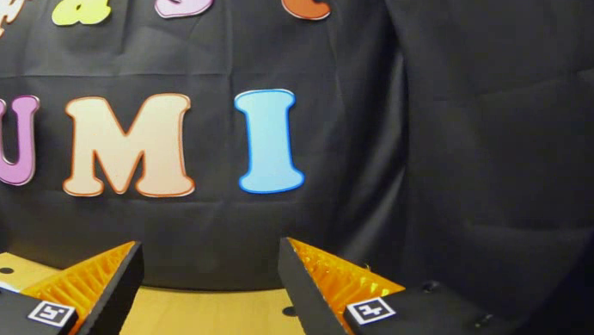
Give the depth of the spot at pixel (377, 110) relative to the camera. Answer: 86.5 cm.
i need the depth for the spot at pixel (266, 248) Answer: 75.6 cm.
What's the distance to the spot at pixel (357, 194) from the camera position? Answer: 86.1 cm.
